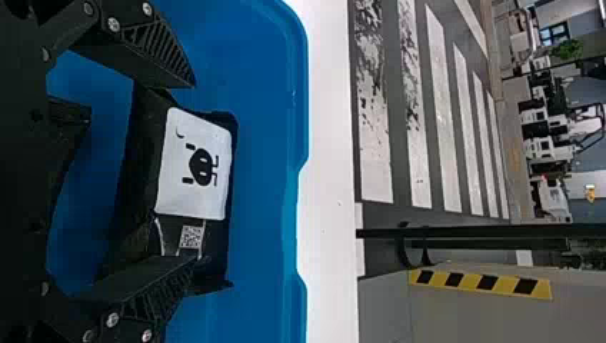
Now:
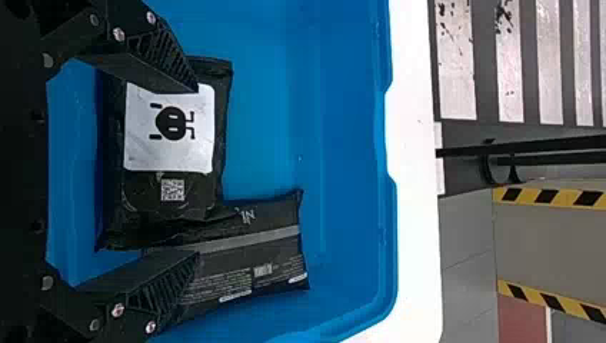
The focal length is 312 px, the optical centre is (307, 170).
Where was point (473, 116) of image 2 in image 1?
[390, 199]
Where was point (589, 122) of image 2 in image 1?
[480, 212]
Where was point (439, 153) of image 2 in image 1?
[360, 234]
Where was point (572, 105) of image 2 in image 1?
[467, 196]
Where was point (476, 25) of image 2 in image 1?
[391, 120]
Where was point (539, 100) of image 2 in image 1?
[443, 190]
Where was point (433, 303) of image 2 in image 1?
out of view
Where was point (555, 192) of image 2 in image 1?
[461, 275]
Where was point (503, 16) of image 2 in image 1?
[412, 116]
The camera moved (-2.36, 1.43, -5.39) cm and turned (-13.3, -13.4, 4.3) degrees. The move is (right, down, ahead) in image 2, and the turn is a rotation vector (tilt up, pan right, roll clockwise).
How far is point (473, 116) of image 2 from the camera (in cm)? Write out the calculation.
Same point in image 1: (390, 199)
Lens distortion: small
With the camera's turn undone = (390, 199) rotated by (13.3, 13.4, -4.3) degrees = (476, 115)
Shift in x = 476 - 473 = 3 px, too small to triangulate
Depth by eye ≈ 193.2 cm
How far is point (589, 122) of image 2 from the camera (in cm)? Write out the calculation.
Same point in image 1: (480, 212)
Lens distortion: small
With the camera's turn undone = (480, 212) rotated by (13.3, 13.4, -4.3) degrees = (593, 121)
Shift in x = 593 - 589 = 4 px, too small to triangulate
Depth by eye ≈ 327.0 cm
